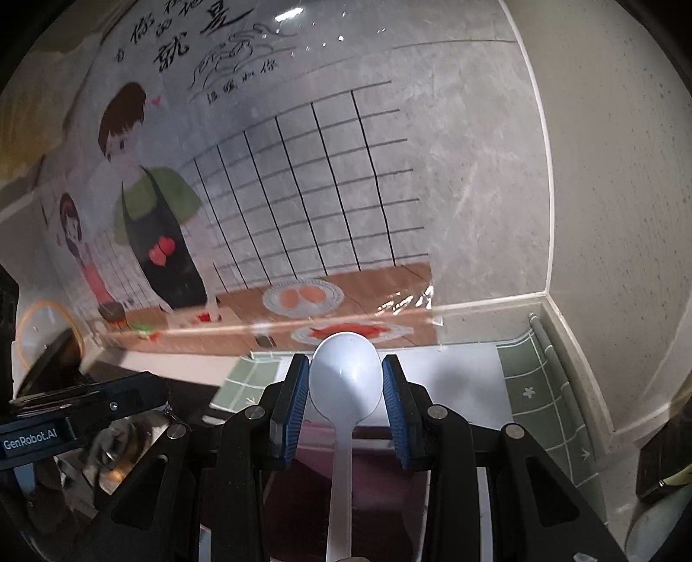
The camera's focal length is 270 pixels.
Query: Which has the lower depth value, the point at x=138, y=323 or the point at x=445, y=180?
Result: the point at x=445, y=180
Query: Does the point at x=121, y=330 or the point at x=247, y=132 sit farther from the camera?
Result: the point at x=121, y=330
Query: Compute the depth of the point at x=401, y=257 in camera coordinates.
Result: roughly 28.5 cm
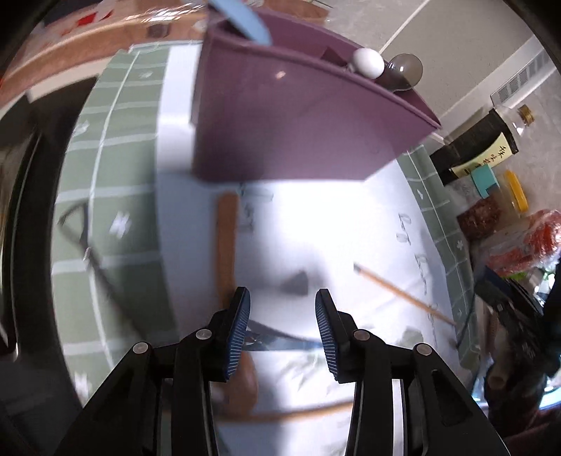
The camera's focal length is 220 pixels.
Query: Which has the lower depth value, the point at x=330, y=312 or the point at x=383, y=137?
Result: the point at x=330, y=312
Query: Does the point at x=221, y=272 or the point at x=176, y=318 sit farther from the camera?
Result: the point at x=221, y=272
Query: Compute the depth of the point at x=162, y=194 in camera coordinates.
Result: roughly 12.8 cm
